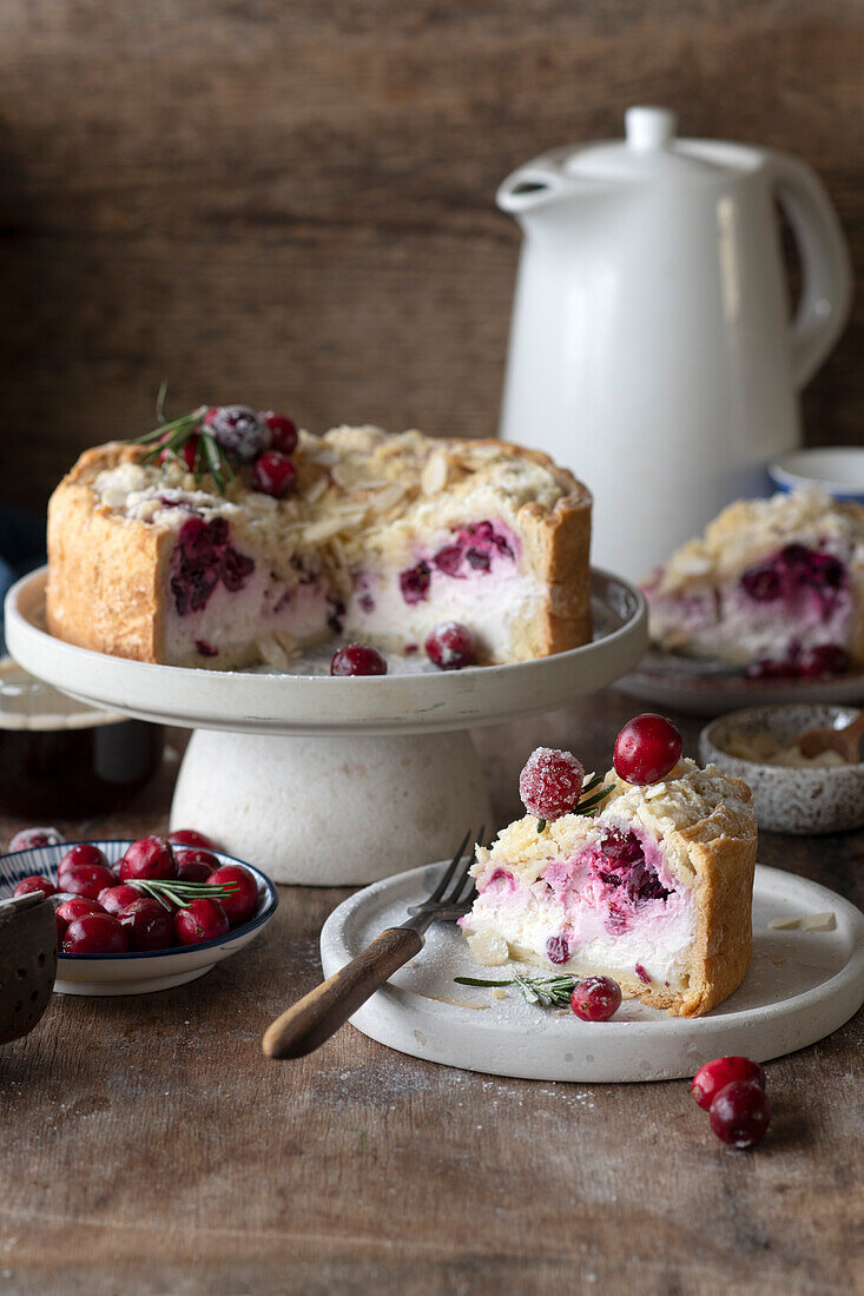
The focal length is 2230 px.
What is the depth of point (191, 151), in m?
1.058
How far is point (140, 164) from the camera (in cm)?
106.3
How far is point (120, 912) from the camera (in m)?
0.681
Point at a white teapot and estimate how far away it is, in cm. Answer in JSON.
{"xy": [666, 325], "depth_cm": 94.9}
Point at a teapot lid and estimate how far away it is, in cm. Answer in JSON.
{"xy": [655, 152], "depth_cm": 95.0}
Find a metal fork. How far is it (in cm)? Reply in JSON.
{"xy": [370, 966], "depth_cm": 64.3}
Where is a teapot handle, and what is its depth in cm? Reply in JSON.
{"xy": [815, 264], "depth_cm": 99.7}
